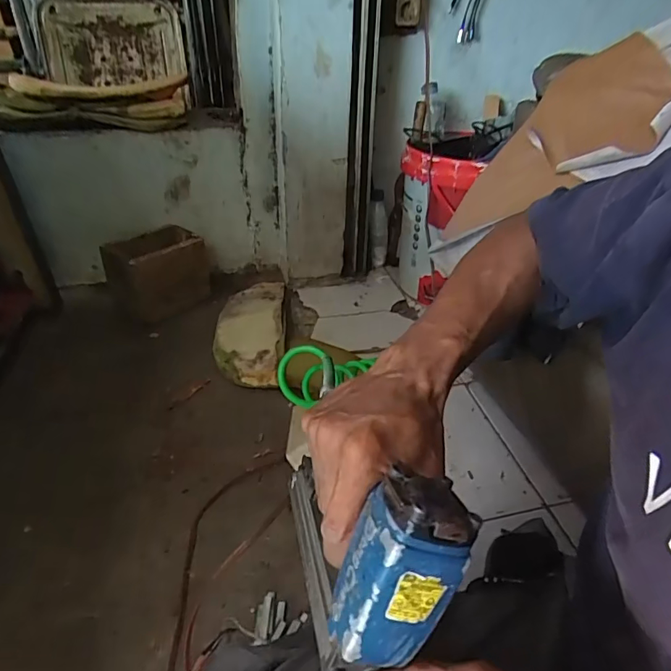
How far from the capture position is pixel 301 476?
40.9 cm

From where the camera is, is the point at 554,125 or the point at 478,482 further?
the point at 478,482

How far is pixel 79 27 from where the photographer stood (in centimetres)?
105.8

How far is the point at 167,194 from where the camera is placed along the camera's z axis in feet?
3.77

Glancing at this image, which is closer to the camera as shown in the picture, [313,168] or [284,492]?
[284,492]

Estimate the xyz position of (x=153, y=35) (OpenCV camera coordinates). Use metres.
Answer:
(-0.417, -0.687, 1.097)

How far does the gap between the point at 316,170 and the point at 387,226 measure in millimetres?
334

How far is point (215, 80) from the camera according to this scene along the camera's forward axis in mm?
1160

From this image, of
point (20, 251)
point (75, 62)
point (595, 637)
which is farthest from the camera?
point (75, 62)

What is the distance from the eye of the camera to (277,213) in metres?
1.24

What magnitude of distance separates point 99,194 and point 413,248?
75.4 centimetres

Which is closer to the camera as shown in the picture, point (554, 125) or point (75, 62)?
point (554, 125)

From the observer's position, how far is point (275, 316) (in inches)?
42.12

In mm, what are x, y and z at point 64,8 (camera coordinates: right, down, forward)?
(-584, -706, 1033)

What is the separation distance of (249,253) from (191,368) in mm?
352

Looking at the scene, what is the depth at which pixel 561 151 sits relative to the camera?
0.69 meters

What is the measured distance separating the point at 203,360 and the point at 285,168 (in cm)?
52.2

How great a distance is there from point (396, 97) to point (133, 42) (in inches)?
25.94

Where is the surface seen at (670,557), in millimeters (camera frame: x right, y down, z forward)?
(181, 120, 259)

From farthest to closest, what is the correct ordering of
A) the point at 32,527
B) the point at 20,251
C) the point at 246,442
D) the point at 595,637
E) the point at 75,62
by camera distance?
the point at 75,62 > the point at 20,251 > the point at 246,442 > the point at 32,527 > the point at 595,637

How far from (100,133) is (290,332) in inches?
23.04

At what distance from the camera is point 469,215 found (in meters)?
0.78

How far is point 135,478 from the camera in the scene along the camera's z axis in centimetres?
78.4
